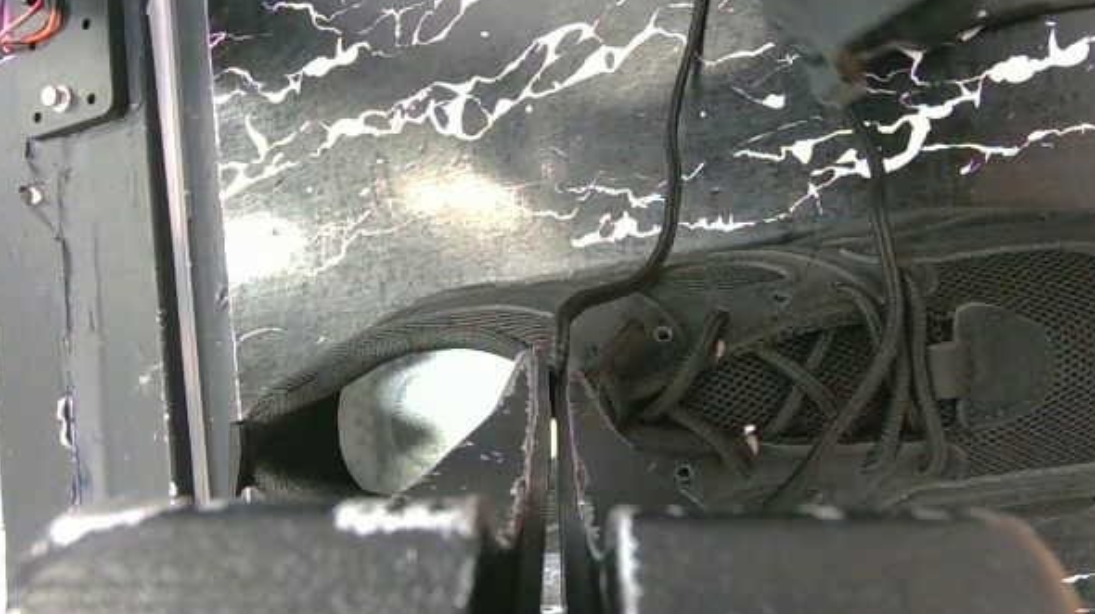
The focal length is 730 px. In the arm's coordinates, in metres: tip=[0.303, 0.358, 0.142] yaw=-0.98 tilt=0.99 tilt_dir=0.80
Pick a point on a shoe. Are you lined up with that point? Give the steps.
Shoe: at (1006, 407)
Where the gripper would land if lowered vertically: (666, 368)
Offset right in the picture ≈ 0.095 m
Offset up in the picture ≈ -0.008 m
Picture right, in the arm's axes = (cos(yaw), sin(yaw)) = (cos(-0.98), sin(-0.98)) = (0.557, -0.830)
Picture up, in the arm's axes = (-sin(yaw), cos(yaw)) = (0.830, 0.557)
Move = offset right × picture right + offset up × picture up = 0.095 × (0.557, -0.830) + (-0.008) × (0.830, 0.557) = (0.046, -0.083) m
Goal = tip + move = (0.303, 0.358) + (0.046, -0.083) = (0.349, 0.275) m
Length of the move = √(0.046² + (-0.083)²) = 0.095 m
Lined up (within 0.02 m)? 0.095 ≥ 0.02, so no
